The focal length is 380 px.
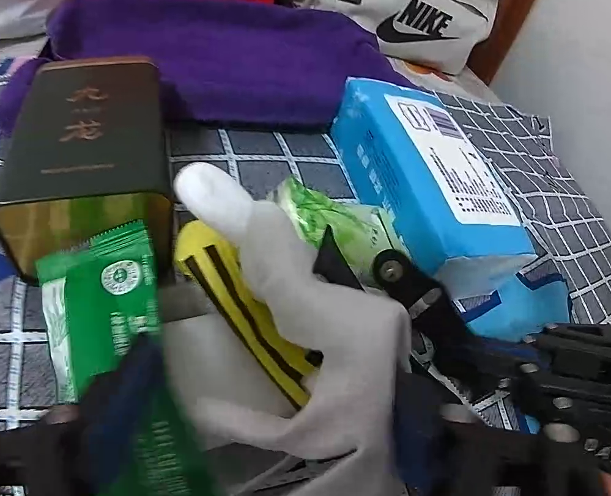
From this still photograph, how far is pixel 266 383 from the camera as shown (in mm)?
129

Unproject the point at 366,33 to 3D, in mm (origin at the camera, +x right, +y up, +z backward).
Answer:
(80, 255, -395)

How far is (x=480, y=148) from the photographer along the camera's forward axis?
387mm

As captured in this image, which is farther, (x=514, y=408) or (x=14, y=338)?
(x=514, y=408)

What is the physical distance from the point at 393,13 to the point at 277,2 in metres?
0.16

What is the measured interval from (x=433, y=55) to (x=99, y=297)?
1.753ft

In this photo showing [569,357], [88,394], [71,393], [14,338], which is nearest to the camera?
[88,394]

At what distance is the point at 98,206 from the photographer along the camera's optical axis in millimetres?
129

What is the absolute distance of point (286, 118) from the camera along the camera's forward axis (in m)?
0.27

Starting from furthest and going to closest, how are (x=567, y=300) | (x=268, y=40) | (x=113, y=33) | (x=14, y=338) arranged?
(x=268, y=40), (x=113, y=33), (x=567, y=300), (x=14, y=338)

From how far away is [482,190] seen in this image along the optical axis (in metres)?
0.22

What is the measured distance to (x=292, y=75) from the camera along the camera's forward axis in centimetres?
33.7

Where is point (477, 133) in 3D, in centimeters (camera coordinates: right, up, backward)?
(21.3, 13.7, -41.0)

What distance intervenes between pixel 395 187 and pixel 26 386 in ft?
0.71

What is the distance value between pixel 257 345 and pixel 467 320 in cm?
15.7

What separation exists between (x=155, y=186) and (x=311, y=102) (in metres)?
0.17

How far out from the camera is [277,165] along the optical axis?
0.25m

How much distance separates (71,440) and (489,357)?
0.538 feet

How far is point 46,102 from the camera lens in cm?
14.4

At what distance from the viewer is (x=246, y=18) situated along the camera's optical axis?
1.207 ft

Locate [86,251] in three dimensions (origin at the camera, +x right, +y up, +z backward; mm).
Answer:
(-91, -2, -138)

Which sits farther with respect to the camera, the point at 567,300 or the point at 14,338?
the point at 567,300

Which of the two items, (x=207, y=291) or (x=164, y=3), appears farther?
(x=164, y=3)
